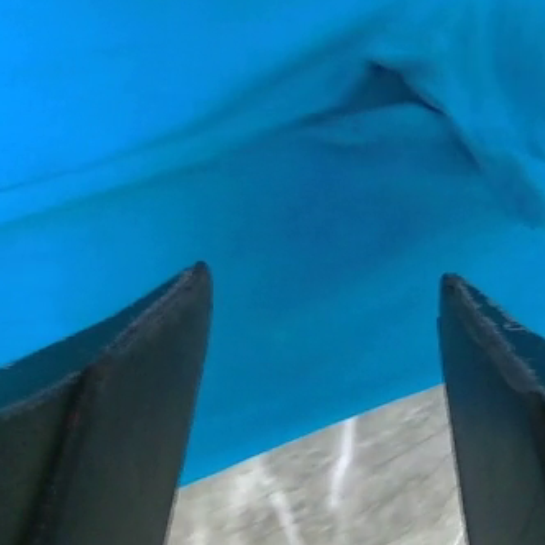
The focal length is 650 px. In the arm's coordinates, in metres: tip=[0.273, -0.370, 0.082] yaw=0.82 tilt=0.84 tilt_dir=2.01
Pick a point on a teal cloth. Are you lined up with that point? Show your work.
Teal cloth: pixel (342, 58)
Where the gripper would land if lowered straight down: (255, 242)
Gap right in the image ≈ 0.028 m
Gap up in the image ≈ 0.060 m
Image right, in the arm's axes = (cos(yaw), sin(yaw)) = (cos(0.82), sin(0.82)) = (0.682, 0.731)
Image up, in the arm's axes = (-sin(yaw), cos(yaw)) = (-0.731, 0.682)
Move = gap right · image right + gap up · image up = 0.028 · (0.682, 0.731) + 0.060 · (-0.731, 0.682) = (-0.025, 0.061) m
Goal = tip + move = (0.273, -0.370) + (-0.025, 0.061) = (0.248, -0.309) m
Distance to move = √((-0.025)² + 0.061²) = 0.066 m
Lined up (within 0.02 m)? 0.066 ≥ 0.02, so no
